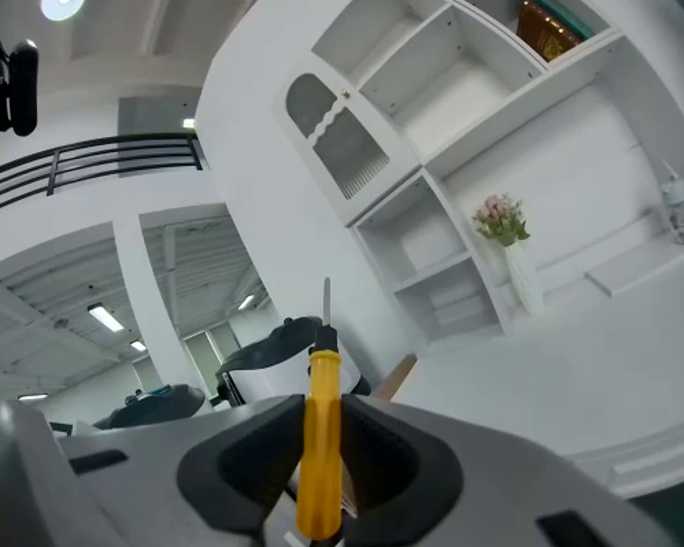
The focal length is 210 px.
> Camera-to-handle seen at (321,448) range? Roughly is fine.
0.1 m
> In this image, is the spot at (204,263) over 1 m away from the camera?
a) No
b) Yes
b
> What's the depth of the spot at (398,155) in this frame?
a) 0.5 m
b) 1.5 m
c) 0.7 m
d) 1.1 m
a
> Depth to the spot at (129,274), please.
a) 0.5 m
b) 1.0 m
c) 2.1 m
b
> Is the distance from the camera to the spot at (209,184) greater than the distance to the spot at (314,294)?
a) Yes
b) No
a
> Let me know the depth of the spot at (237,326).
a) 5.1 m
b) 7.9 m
a
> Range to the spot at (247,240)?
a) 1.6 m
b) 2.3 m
a
